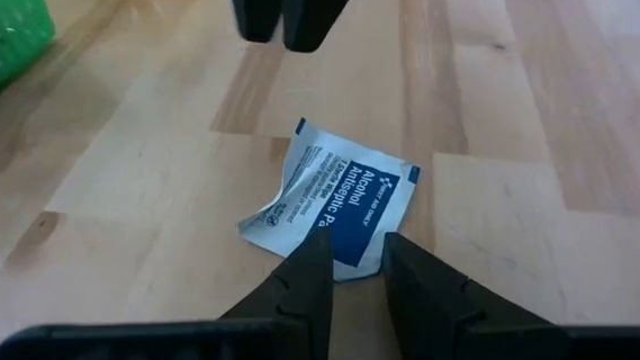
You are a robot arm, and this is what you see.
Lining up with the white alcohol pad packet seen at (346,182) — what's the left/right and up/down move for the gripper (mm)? left: 5; up: 18
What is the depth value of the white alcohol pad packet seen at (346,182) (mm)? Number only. 110
